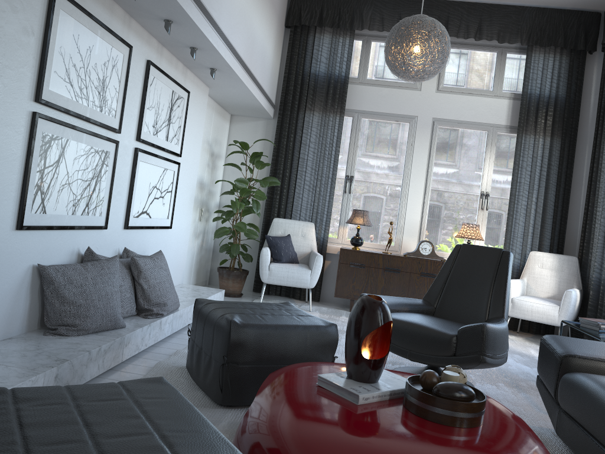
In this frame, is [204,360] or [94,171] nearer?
[204,360]

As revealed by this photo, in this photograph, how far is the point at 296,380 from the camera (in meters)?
1.78

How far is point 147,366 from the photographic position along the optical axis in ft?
8.71

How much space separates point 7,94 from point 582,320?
331 centimetres

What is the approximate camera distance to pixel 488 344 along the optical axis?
256 centimetres

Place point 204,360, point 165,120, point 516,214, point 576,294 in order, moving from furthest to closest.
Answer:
point 516,214 → point 576,294 → point 165,120 → point 204,360

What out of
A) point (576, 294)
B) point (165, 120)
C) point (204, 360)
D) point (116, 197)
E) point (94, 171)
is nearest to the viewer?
point (204, 360)

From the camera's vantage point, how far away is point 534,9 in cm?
532

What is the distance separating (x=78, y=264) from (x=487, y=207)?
4.11m

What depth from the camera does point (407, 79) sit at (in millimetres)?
4121

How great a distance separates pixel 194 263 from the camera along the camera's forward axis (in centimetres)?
517

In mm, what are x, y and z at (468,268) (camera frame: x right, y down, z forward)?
(1051, 392, 3309)

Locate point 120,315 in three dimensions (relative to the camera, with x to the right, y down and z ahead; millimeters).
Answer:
(-954, 575, 2739)

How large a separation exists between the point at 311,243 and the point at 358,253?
1.78 ft

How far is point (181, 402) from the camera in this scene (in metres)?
1.26

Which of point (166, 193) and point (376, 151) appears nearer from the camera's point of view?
point (166, 193)

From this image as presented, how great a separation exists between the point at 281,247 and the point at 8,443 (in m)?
4.11

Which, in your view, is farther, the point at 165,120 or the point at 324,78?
the point at 324,78

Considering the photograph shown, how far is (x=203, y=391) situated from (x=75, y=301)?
0.75 m

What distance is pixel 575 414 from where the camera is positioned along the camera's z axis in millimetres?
2084

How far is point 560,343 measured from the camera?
244 cm

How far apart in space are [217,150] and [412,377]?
4126 mm

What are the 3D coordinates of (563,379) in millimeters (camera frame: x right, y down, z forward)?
(1115, 740, 2237)
